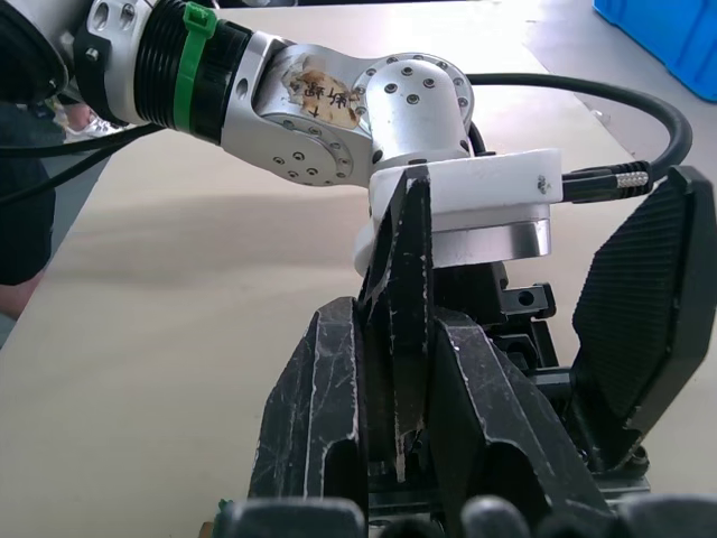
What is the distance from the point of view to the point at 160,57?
18.8cm

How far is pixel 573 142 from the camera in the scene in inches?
11.91

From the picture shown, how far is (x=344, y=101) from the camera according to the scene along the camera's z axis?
194 millimetres

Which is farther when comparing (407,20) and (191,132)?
(407,20)

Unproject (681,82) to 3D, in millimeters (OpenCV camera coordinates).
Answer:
(288, -163, 378)

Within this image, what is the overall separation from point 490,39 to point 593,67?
10.7cm

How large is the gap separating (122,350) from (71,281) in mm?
58

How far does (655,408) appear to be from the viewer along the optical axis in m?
0.090

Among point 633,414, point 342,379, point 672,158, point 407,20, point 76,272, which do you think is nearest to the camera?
point 342,379

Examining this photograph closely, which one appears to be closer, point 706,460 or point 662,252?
point 662,252

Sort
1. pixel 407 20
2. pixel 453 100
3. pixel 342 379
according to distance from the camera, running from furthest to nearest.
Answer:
pixel 407 20, pixel 453 100, pixel 342 379

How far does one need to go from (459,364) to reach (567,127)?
0.310m

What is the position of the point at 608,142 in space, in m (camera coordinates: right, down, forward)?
(0.178, -0.087, 0.304)

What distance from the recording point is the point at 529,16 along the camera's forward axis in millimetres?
499

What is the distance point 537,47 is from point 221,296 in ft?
1.325

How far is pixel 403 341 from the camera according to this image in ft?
0.247

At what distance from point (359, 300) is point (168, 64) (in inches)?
6.28

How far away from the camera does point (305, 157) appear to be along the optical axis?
0.206m

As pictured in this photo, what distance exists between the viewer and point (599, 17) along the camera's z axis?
49.9 cm

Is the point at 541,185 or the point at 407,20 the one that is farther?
the point at 407,20

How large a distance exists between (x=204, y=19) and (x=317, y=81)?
0.176 feet

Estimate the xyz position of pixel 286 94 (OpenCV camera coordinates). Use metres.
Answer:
(-0.031, -0.077, 0.194)

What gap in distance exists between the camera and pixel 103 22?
186mm
